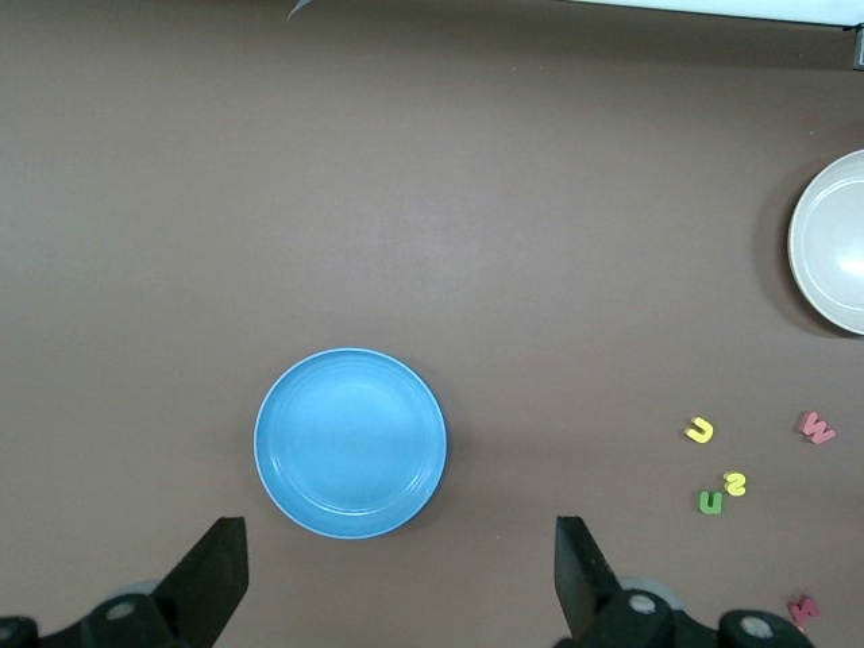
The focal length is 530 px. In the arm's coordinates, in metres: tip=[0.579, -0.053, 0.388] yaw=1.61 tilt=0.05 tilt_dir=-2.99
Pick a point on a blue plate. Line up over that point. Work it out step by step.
Blue plate: pixel (348, 428)
Going straight down, the gripper lands at: (429, 374)
Offset right in the image ≈ -0.087 m
Offset up in the image ≈ -0.055 m
Image right, in the arm's axes = (cos(yaw), sin(yaw)) = (cos(1.61), sin(1.61)) = (-0.039, 0.999)
Image up, in the arm's axes = (-sin(yaw), cos(yaw)) = (-0.999, -0.039)
Move = offset right * image right + offset up * image up = -0.087 * (-0.039, 0.999) + (-0.055) * (-0.999, -0.039) = (0.058, -0.085) m
Goal = tip + move = (0.579, -0.053) + (0.058, -0.085) = (0.637, -0.138) m
Distance to move = sqrt(0.058^2 + (-0.085)^2) = 0.103 m
Already lined up (within 0.02 m)? 0.103 >= 0.02, so no
